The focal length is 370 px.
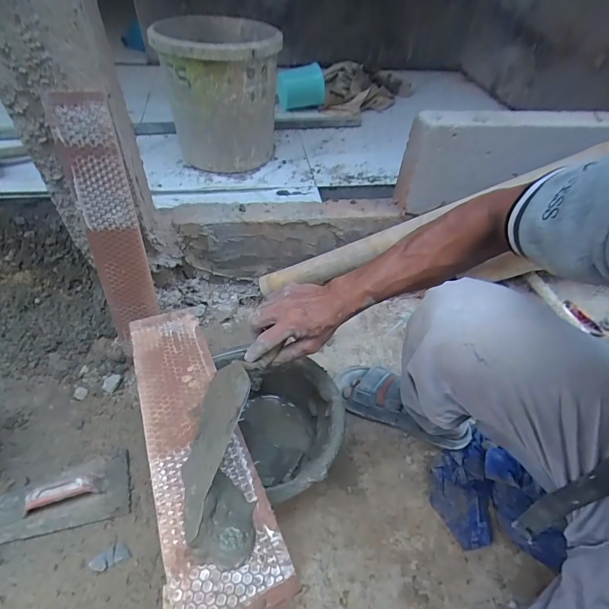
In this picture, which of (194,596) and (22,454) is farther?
(22,454)

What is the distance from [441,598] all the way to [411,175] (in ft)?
2.554

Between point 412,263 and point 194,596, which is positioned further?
point 412,263

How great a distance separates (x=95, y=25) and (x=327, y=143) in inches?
30.48

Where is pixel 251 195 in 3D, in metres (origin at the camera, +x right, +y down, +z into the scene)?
(-0.135, -0.280, 0.936)

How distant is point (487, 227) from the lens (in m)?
0.418

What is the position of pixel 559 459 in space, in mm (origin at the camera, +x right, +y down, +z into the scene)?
(244, 148, 350)

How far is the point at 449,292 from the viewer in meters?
0.345

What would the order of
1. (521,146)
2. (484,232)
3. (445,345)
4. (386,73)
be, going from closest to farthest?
1. (445,345)
2. (484,232)
3. (521,146)
4. (386,73)

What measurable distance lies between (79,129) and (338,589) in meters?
0.784

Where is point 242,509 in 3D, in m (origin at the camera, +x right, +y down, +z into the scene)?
(-0.068, 0.225, 0.401)

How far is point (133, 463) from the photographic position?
0.648 m

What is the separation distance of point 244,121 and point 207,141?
0.103 m

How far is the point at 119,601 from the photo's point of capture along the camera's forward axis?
526mm

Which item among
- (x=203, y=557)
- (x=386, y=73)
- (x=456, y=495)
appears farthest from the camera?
(x=386, y=73)

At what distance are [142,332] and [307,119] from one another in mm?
961

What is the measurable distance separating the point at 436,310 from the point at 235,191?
0.732 metres

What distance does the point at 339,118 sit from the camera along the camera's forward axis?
1.275 metres

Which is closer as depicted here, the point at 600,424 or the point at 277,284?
the point at 600,424

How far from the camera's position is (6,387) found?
73.3 centimetres

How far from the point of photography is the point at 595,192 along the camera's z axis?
276mm

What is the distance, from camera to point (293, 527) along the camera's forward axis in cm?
60.2

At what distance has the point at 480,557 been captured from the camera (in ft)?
1.936
